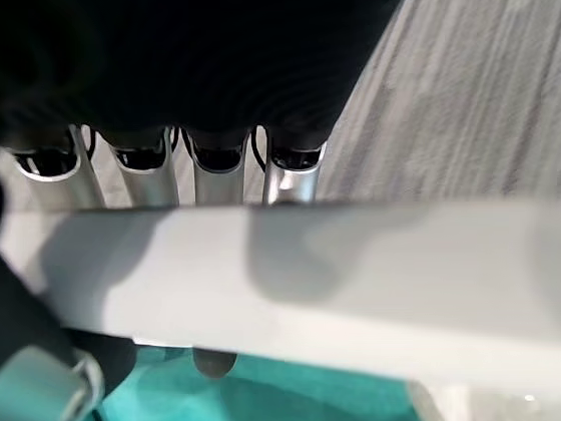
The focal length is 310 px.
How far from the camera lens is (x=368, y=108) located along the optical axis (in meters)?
0.682

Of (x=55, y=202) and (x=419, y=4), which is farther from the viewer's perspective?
(x=419, y=4)

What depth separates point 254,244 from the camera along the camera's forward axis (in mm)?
73

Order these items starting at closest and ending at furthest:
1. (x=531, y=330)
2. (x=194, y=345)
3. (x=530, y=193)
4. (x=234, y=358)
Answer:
(x=531, y=330), (x=194, y=345), (x=234, y=358), (x=530, y=193)

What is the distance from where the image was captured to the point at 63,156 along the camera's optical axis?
0.312ft

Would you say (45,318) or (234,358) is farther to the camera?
(234,358)

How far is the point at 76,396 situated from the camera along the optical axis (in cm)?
9.0

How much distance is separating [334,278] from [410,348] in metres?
0.022

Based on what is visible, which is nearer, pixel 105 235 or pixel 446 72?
pixel 105 235

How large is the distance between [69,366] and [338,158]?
662 mm

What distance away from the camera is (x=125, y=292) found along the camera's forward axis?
86 millimetres

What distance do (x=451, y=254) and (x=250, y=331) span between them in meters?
0.047

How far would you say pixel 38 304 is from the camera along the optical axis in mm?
86

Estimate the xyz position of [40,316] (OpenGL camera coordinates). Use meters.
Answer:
(-0.067, -0.029, -0.084)

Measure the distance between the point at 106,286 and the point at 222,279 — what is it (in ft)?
0.127

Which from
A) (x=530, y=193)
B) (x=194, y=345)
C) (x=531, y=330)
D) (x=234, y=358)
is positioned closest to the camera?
(x=531, y=330)

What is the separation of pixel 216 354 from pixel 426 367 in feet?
0.256

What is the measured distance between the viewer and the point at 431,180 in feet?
2.024

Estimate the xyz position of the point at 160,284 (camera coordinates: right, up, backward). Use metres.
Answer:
(-0.032, -0.019, -0.081)

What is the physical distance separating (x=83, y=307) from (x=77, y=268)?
1.2cm

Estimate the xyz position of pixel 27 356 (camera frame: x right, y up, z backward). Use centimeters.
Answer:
(-6.8, -3.9, -8.0)

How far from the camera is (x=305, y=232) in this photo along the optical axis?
7.4 centimetres

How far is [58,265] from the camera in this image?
9.4 cm
